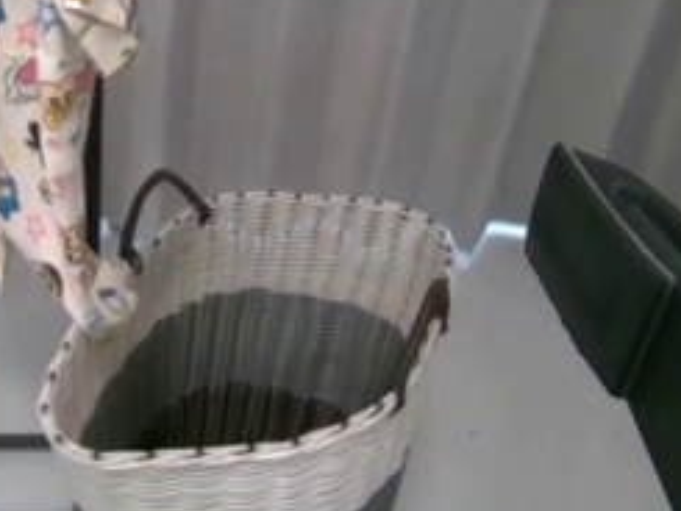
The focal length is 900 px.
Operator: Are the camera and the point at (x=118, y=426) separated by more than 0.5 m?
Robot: Yes
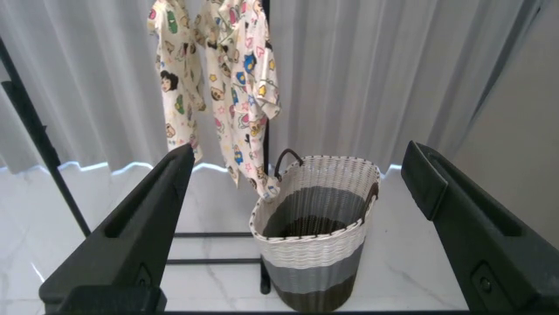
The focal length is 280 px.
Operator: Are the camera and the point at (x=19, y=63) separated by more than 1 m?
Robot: Yes
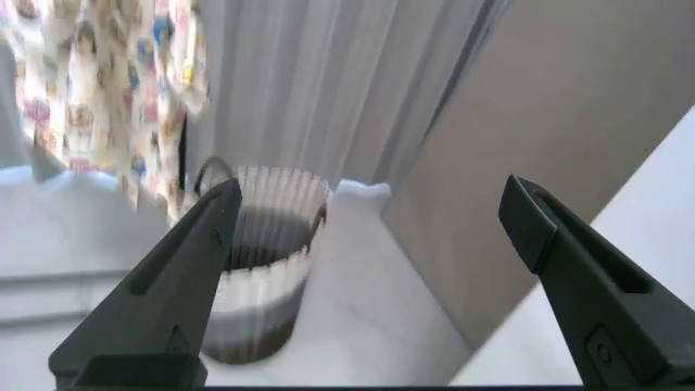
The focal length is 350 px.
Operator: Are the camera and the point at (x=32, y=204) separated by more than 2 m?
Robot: No
